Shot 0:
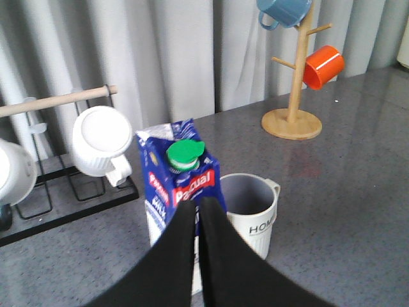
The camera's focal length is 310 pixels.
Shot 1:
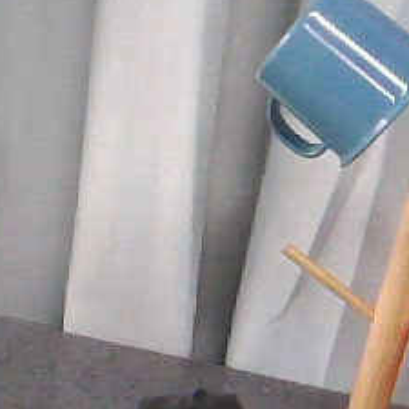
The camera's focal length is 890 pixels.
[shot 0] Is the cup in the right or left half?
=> left
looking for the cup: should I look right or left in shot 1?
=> right
